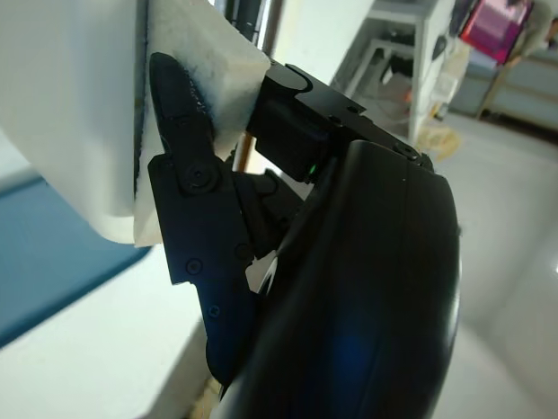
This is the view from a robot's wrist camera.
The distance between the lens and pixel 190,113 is 3.3 in.
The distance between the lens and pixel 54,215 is 11.2 in.
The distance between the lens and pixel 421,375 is 2.1 in.
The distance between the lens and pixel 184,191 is 3.0 in.
